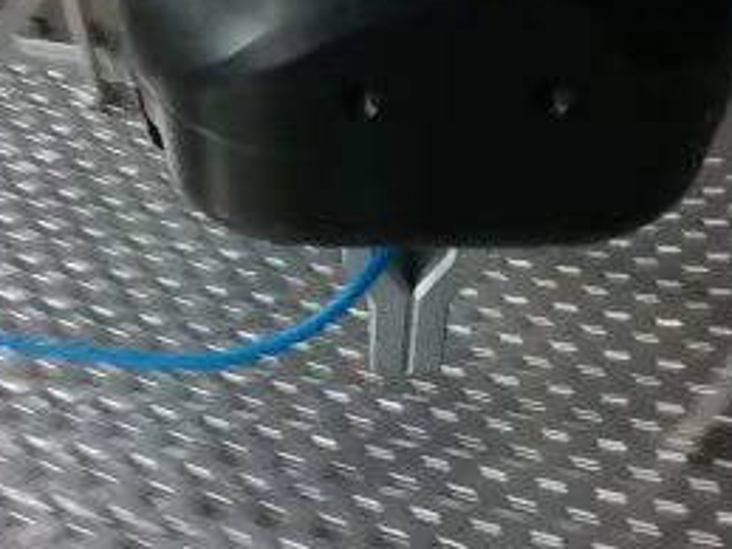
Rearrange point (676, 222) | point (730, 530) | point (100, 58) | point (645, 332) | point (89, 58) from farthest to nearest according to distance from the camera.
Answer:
point (100, 58), point (89, 58), point (676, 222), point (645, 332), point (730, 530)

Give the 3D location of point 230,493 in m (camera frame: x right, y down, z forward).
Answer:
(-0.046, 0.075, 0.289)

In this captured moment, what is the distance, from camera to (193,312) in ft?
1.111

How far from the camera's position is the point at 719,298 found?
351 millimetres

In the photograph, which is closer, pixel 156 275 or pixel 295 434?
pixel 295 434

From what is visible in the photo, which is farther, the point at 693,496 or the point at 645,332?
the point at 645,332

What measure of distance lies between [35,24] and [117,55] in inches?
1.91

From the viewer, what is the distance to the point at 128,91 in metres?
0.428

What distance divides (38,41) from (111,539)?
0.282 m

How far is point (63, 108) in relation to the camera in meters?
0.418

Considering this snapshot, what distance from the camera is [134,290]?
0.346m

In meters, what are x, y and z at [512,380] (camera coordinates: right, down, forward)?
(0.055, 0.040, 0.323)

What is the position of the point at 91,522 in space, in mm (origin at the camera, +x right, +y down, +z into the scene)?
(-91, 82, 281)

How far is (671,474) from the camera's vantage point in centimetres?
29.9

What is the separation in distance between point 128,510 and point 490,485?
0.123m

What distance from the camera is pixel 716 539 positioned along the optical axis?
0.934 ft

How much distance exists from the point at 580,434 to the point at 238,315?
5.42 inches

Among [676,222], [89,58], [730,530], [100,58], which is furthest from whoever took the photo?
[100,58]

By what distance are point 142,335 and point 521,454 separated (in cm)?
15.0

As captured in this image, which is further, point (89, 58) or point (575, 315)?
point (89, 58)

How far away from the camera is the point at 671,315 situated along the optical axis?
34.5 centimetres

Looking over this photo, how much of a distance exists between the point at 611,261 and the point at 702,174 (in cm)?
7.3

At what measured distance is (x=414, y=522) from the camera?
0.942 ft
